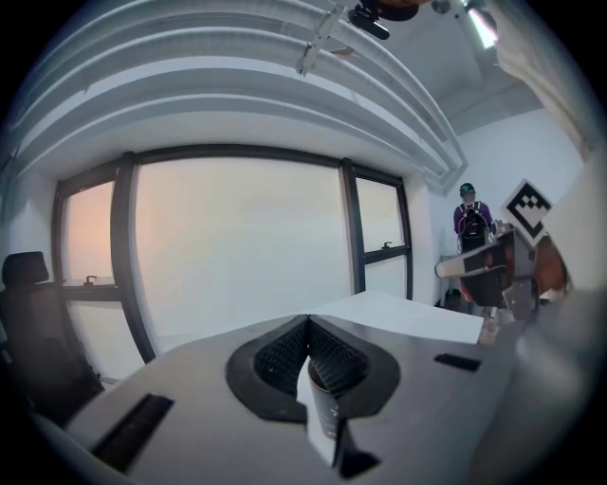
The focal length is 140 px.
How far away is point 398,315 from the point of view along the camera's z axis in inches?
20.75

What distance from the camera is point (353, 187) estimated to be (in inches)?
47.98

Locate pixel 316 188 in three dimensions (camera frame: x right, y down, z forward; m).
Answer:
(0.089, -0.451, 1.172)

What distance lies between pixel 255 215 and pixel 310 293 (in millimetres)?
726

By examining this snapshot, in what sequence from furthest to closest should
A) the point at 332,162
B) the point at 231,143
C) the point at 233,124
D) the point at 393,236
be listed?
the point at 393,236 > the point at 332,162 > the point at 231,143 > the point at 233,124

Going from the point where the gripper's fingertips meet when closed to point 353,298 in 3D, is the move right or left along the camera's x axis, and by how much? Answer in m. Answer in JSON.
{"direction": "right", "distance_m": 0.271}

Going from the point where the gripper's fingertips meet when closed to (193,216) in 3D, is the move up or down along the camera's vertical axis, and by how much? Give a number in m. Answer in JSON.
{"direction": "up", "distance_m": 0.226}

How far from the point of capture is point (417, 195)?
4.777 ft

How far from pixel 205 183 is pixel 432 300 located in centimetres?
260.0

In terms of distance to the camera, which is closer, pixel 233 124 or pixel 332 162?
pixel 233 124

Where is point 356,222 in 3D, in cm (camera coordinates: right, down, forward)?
(44.0, -17.4, 120.9)

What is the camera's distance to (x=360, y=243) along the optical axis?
1.22 metres

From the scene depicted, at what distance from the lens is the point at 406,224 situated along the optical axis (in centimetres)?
158.7

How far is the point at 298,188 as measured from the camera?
3.648ft

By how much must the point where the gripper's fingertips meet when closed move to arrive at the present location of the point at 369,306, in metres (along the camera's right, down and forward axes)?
(0.320, 0.281, 0.559)

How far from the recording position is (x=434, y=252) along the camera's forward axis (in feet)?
4.64

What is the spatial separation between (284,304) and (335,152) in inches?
51.92

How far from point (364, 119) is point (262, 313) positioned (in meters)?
1.75

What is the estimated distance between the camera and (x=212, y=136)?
74.2cm

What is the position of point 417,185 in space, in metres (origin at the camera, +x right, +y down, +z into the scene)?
(1.375, -0.700, 1.432)

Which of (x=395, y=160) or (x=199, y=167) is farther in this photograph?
(x=395, y=160)

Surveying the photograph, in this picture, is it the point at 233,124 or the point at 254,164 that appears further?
the point at 254,164

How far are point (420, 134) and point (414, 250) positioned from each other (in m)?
1.34

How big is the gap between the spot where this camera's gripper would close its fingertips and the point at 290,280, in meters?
0.97

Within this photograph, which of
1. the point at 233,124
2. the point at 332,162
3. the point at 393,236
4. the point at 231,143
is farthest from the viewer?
the point at 393,236

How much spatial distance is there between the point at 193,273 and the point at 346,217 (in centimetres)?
126.9

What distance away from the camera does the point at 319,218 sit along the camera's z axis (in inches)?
45.92
